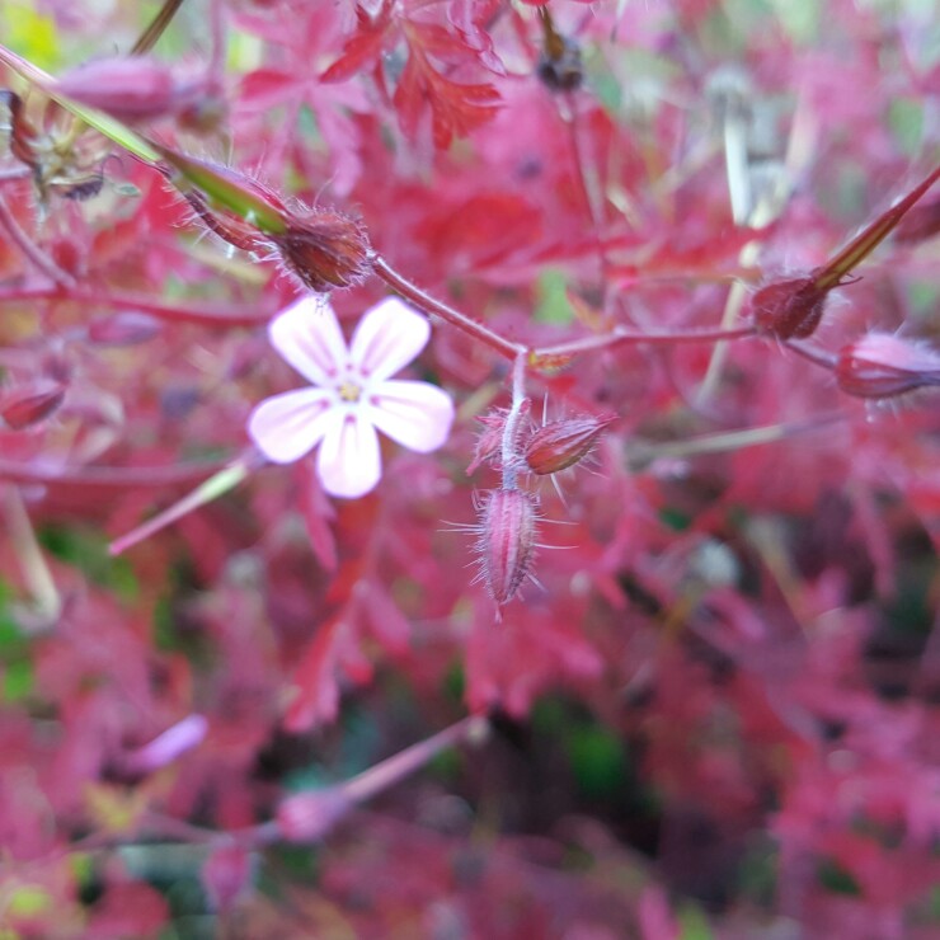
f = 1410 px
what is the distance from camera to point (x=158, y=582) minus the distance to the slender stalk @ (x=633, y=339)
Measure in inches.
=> 2.4 inches
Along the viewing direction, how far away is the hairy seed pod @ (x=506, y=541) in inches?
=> 3.8 inches
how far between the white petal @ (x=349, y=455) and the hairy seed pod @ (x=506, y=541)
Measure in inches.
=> 0.7 inches
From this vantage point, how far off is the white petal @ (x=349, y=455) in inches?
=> 4.3 inches
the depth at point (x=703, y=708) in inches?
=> 6.6 inches
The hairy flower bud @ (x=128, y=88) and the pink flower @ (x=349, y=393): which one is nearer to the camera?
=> The hairy flower bud
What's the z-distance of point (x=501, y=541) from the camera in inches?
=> 3.8 inches
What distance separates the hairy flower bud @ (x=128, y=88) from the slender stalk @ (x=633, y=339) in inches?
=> 1.7 inches
